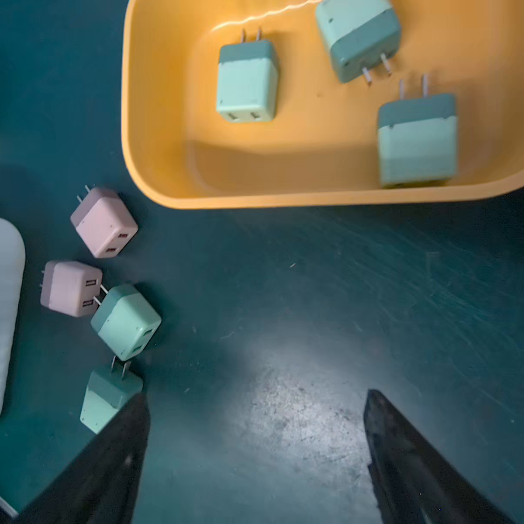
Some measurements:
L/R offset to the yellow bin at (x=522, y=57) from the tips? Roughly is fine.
0.15 meters to the right

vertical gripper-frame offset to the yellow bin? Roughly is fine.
0.10 meters up

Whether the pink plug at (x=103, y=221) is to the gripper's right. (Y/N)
N

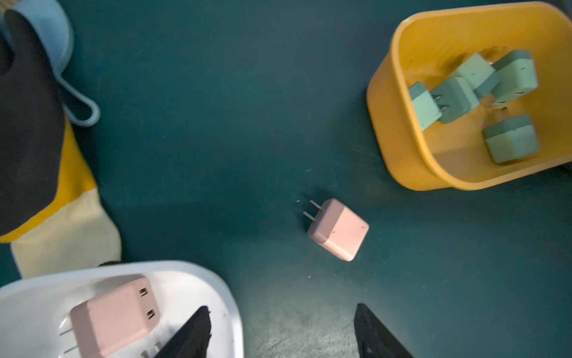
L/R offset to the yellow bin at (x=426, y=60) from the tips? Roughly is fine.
0.17 meters to the right

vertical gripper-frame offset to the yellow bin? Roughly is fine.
0.11 meters up

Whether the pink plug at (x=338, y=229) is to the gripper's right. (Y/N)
Y

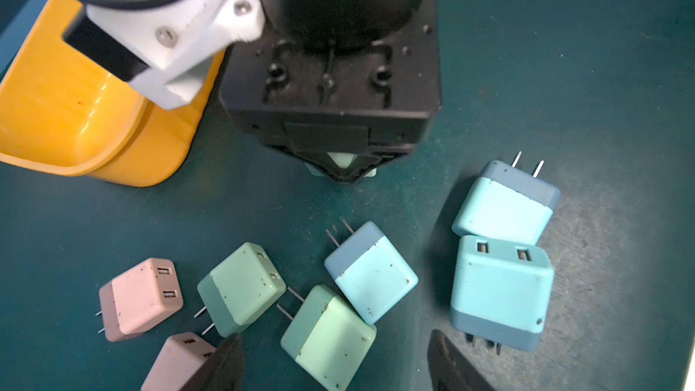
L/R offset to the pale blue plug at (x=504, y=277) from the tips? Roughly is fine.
0.08 meters to the right

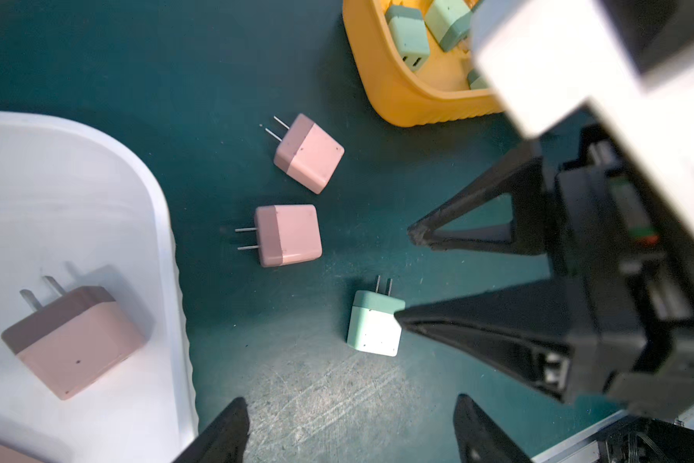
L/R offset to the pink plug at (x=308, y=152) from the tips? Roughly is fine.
0.03 meters to the left

